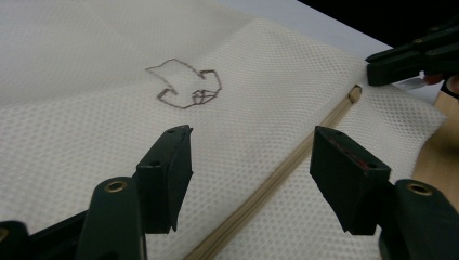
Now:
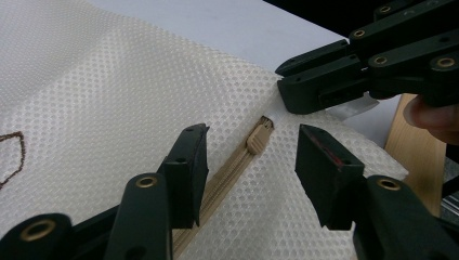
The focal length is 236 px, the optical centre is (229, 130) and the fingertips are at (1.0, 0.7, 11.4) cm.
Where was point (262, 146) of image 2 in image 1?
[357, 100]
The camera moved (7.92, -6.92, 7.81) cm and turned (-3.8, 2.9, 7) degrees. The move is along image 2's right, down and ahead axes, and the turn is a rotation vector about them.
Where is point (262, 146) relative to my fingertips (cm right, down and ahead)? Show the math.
In image 1: (357, 100)
Lens distortion: small
Without the rotation = (357, 100) rotated by (3.8, -2.9, -7) degrees = (338, 70)
Disparity in x = 338 - 262 = 76 px
Pixels from centre = 338 - 229 = 109 px
Depth = (focal length × move right - pixels from centre × move ahead) / disparity = (236 × 7.92 - 109 × 7.81) / 76 = (1869.12 - 851.29) / 76 = 1017.83 / 76 = 13.4 cm
Right of the camera = (x - centre x) × depth / focal length = (262 - 229) × 13.4 / 236 = 1.9 cm
Down from the camera = (y - centre y) × depth / focal length = (146 - 130) × 13.4 / 236 = 0.9 cm
From the fingertips = (right, down, depth) - fingertips = (1.9, 0.9, 13.4) - (1.0, 0.7, 11.4) = (0.9, 0.2, 2.0) cm
Is that point where the fingertips would close? no
